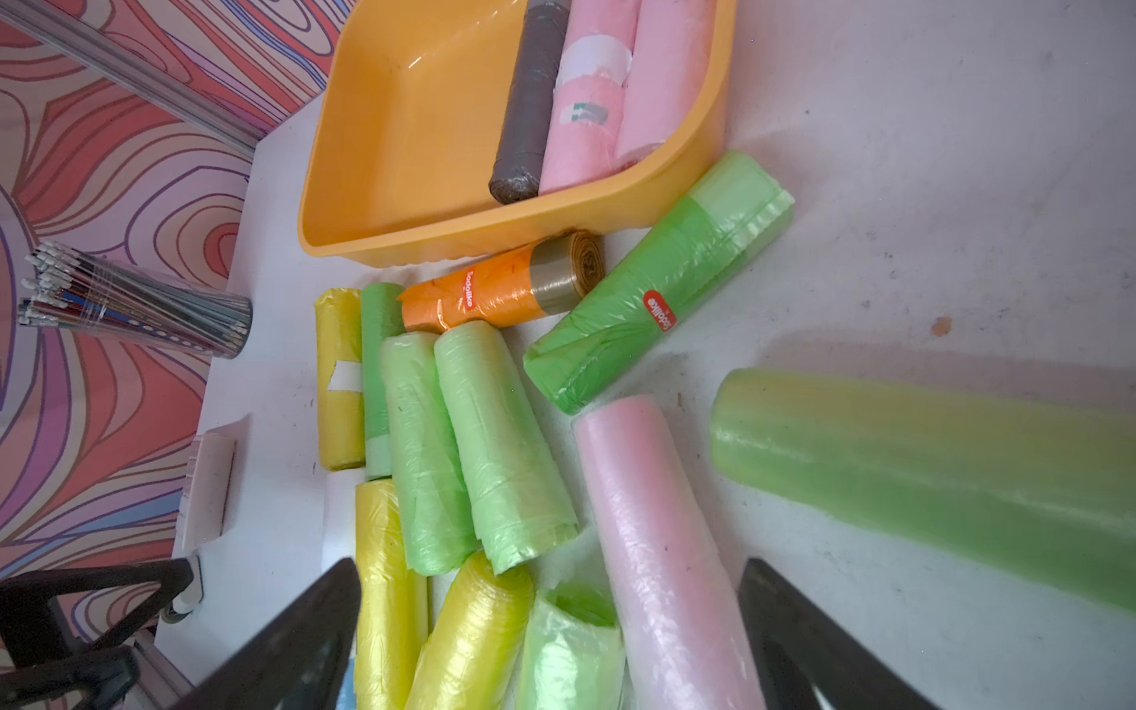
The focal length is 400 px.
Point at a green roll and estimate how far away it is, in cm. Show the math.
Position in the image: (731, 215)
Edges: (628, 255), (688, 316)
Apparent size = sqrt((688 - 628)^2 + (316 - 255)^2) = 86 px
True size ≈ 4.3 cm
Distance from the camera = focal length * true size / apparent size = 400 * 4.3 / 86 = 20.0 cm
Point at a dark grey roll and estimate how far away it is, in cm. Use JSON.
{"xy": [515, 181], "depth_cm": 26.1}
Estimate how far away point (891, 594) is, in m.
0.16
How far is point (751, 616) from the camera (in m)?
0.09
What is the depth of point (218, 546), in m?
0.47
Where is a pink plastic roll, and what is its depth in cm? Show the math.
Position in the image: (676, 602)
Edges: (609, 576), (715, 547)
Apparent size = sqrt((715 - 609)^2 + (576 - 547)^2) = 110 px
True size ≈ 4.8 cm
Distance from the camera = focal length * true size / apparent size = 400 * 4.8 / 110 = 17.5 cm
